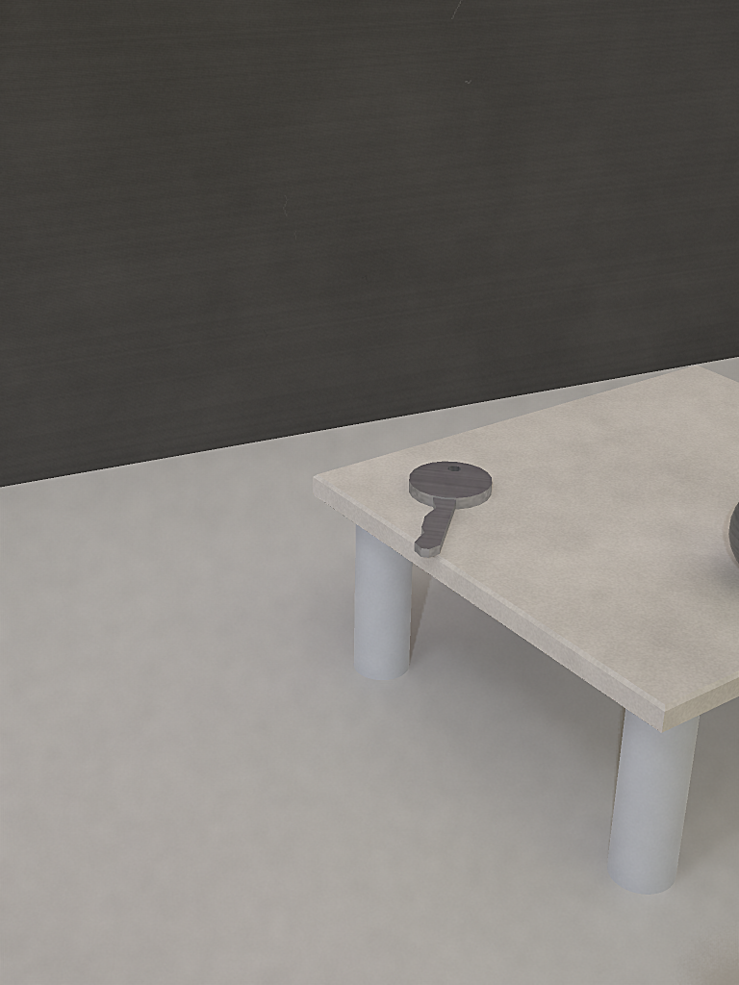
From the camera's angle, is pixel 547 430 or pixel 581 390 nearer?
pixel 547 430

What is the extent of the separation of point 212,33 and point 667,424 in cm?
22.9

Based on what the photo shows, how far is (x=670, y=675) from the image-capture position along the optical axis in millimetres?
340

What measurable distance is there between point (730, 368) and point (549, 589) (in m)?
0.37

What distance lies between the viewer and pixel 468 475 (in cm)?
42.8

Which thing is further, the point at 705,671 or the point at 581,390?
the point at 581,390

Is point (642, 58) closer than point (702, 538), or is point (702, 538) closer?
point (702, 538)

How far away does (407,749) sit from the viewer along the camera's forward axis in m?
0.42

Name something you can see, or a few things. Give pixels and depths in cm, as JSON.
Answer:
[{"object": "key", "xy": [445, 497], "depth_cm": 41.4}]

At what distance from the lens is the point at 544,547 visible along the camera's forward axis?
1.298 ft

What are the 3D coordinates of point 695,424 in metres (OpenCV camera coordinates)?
(0.109, -0.023, 0.474)

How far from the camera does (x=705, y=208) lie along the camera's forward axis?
2.209 ft

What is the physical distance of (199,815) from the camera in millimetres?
395

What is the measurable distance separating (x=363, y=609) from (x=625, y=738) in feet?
0.38

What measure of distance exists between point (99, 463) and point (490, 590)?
0.26 meters

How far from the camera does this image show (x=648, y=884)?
0.37 meters

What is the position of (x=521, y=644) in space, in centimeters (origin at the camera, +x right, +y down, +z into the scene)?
(5.1, 5.1, 47.6)

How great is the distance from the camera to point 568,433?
0.47m
